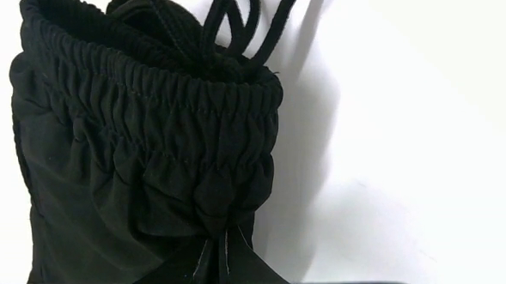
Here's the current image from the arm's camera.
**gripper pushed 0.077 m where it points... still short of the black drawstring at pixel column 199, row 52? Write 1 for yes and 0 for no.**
0

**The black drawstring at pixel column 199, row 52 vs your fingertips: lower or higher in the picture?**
higher

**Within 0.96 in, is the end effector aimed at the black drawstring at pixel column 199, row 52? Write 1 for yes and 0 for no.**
0

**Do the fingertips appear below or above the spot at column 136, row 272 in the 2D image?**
above

